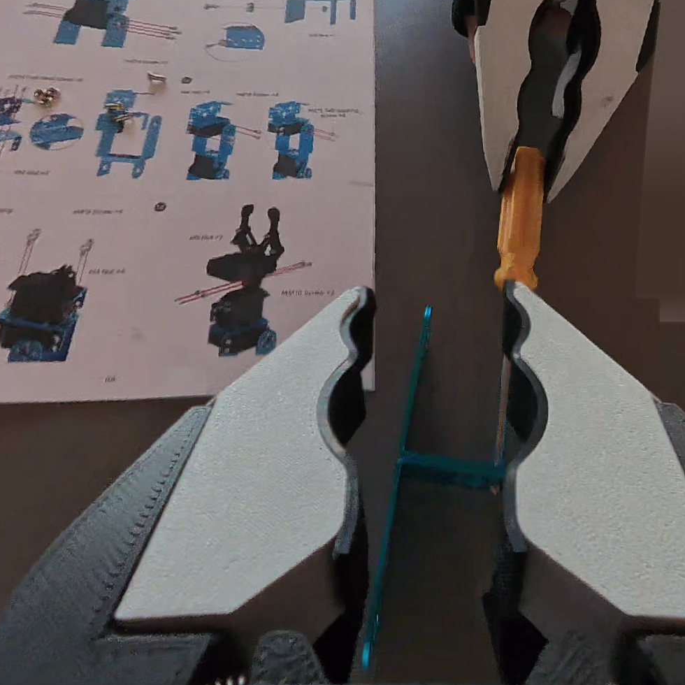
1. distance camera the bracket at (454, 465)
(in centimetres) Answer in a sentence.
The range from the camera to the bracket at (454, 465) is 18.7 cm.
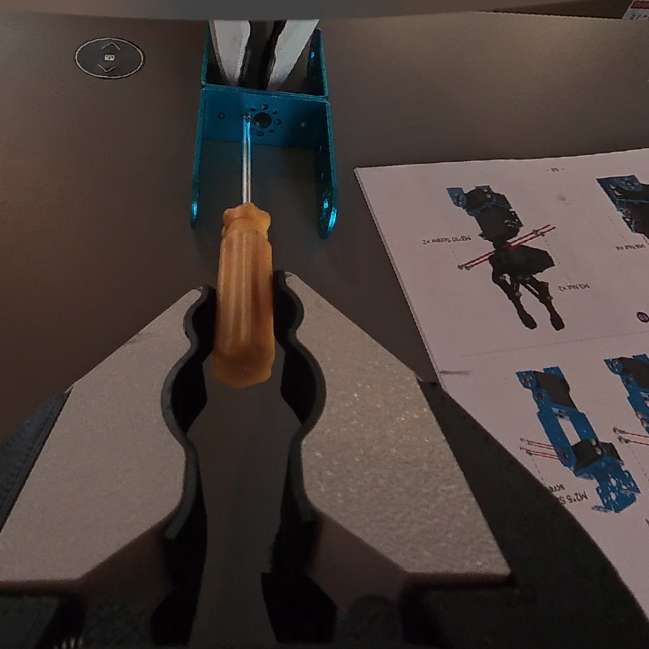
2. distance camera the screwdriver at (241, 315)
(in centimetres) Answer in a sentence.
The range from the camera to the screwdriver at (241, 315) is 13.6 cm.
